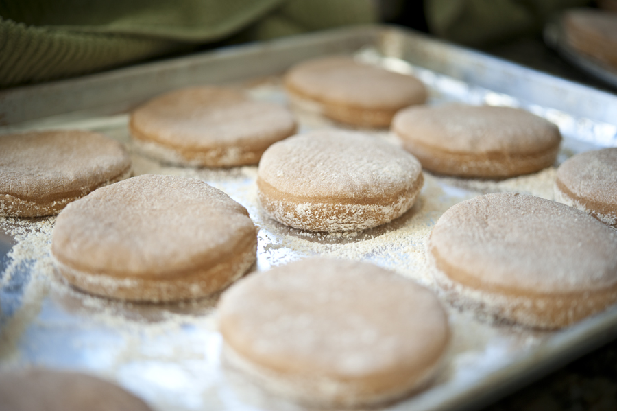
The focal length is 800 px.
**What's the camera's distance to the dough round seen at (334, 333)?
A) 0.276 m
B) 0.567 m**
A)

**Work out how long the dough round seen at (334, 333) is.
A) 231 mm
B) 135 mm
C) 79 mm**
C)

